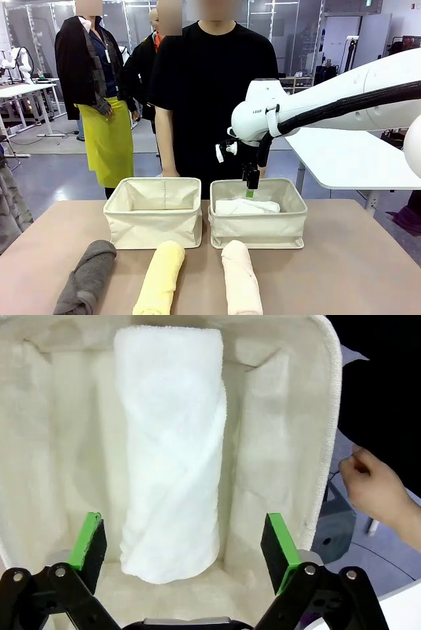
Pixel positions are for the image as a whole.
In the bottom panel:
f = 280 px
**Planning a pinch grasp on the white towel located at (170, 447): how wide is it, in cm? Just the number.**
6.9

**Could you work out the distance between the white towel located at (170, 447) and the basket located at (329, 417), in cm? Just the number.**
10.6

